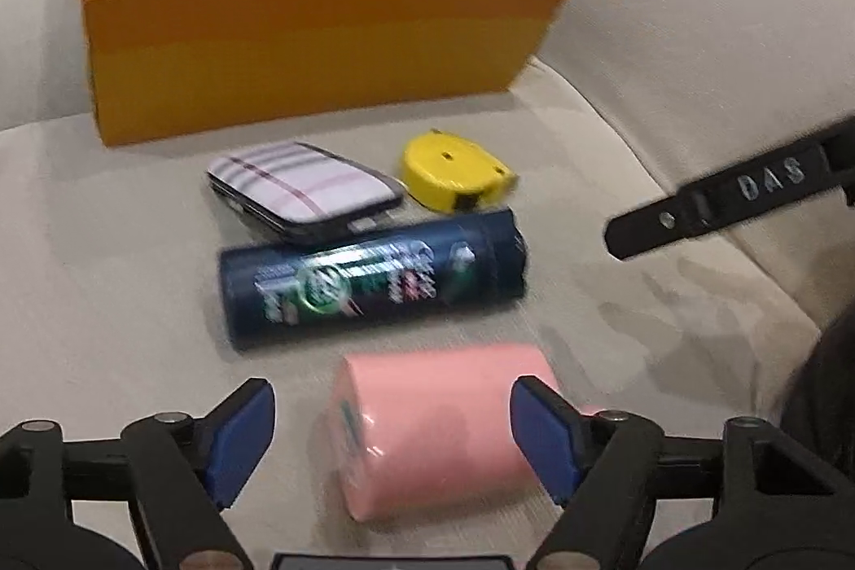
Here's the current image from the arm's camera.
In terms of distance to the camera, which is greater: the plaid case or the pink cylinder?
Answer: the plaid case
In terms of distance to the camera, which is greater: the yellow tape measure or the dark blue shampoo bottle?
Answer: the yellow tape measure
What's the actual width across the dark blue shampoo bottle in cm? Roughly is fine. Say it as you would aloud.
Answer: three centimetres
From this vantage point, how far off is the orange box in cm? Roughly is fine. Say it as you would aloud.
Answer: thirty-two centimetres
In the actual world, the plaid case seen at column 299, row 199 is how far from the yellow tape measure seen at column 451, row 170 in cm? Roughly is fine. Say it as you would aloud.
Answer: ten centimetres
